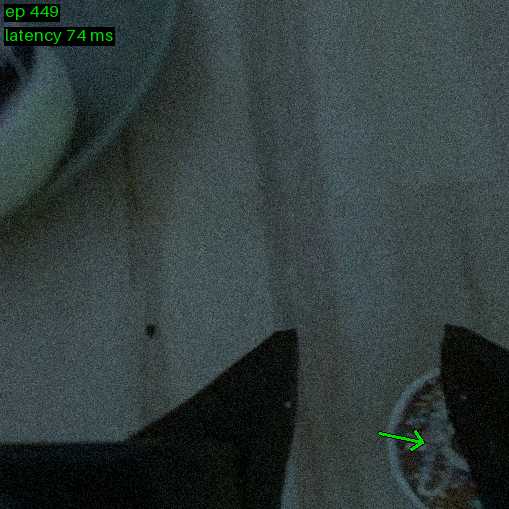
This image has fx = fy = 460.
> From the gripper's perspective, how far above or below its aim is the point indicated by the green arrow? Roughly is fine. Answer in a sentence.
In the gripper frame, the vertical correction needed to align with the point indicated by the green arrow is 0.06m down.
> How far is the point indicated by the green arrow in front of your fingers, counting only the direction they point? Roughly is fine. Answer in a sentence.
Along the tool axis, the point indicated by the green arrow sits beyond the tool tip by 0.04m.
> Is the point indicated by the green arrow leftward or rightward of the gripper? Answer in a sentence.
With the gripper as reference, the point indicated by the green arrow sits to the right.
